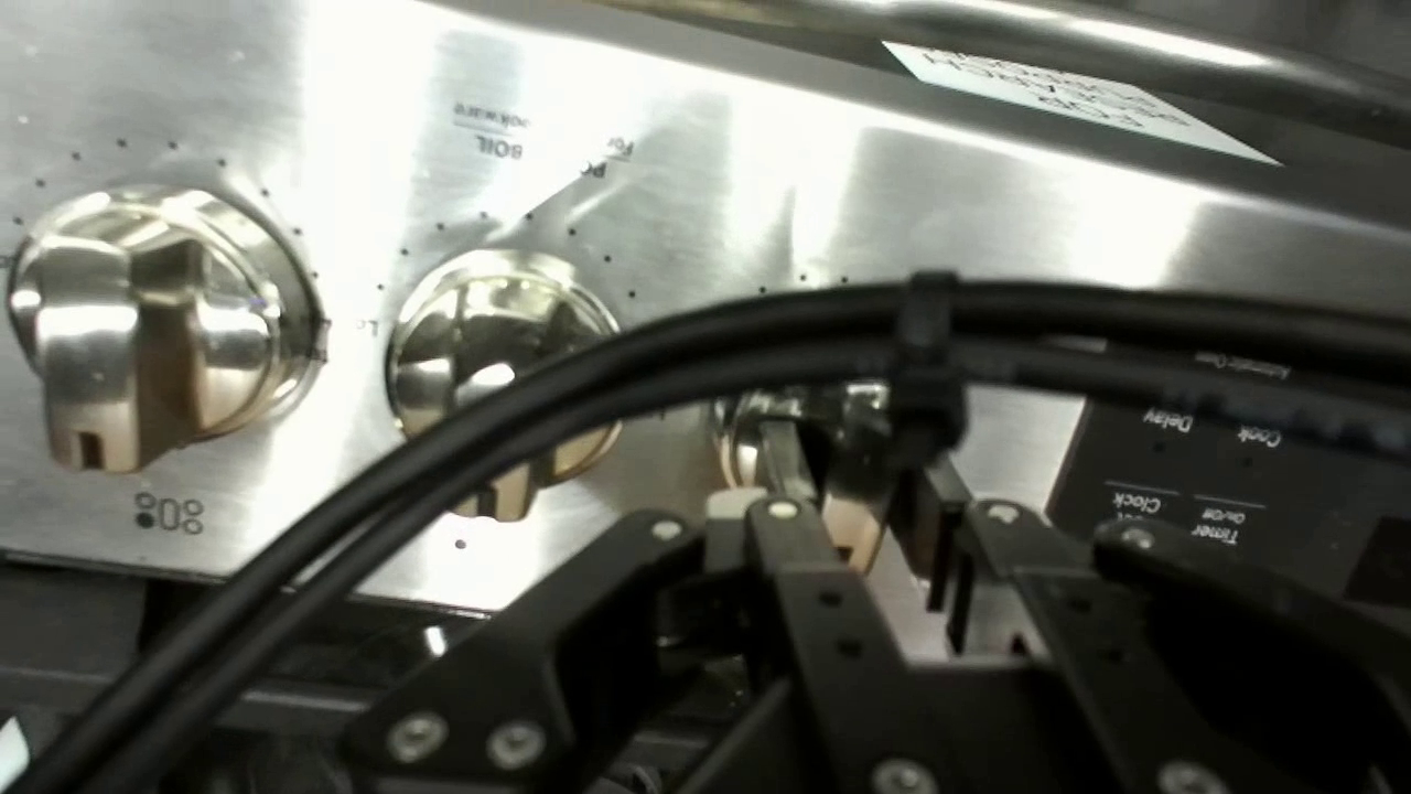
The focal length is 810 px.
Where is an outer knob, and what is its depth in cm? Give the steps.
Pixel: (153, 321)
Edges: (116, 186), (208, 440)
Apparent size = sqrt((208 - 116)**2 + (440 - 186)**2) = 270 px
Physical size ~ 5.0 cm
Depth = focal length * physical size / apparent size = 810 * 5.0 / 270 = 15.0 cm
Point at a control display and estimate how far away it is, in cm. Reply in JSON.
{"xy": [1202, 486], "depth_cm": 20.6}
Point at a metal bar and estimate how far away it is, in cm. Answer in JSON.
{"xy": [1102, 33], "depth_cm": 26.6}
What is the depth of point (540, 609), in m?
0.103
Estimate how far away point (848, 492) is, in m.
0.159
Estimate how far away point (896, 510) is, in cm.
16.9
